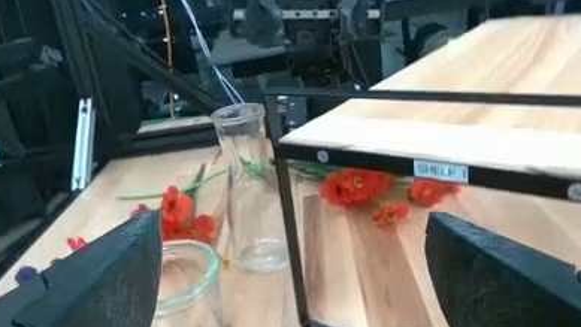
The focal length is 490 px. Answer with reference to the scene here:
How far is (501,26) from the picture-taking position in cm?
57.4

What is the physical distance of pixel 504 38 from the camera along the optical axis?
0.513 m

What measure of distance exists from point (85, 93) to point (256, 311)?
516mm

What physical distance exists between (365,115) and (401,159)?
8.4 cm

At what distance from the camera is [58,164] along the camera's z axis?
0.792m

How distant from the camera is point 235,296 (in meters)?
0.408

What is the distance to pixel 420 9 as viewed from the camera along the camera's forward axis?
1149 millimetres

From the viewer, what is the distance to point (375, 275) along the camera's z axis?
1.347 feet

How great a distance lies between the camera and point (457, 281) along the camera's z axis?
0.095 meters

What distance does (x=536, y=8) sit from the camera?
6.904 feet

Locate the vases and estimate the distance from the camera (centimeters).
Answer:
(247, 182), 42.7 centimeters

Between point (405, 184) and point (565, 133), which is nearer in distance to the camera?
point (565, 133)

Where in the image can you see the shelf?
(545,102)

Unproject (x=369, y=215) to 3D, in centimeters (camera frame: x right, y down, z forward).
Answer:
(8.0, 5.3, 50.5)

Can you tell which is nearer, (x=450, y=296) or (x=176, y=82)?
(x=450, y=296)

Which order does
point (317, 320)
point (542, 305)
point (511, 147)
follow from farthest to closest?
point (317, 320) > point (511, 147) > point (542, 305)

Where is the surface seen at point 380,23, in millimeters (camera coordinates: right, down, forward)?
(106, -168, 580)

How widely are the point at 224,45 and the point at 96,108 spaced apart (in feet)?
2.161

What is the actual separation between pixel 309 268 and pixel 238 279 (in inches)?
2.52
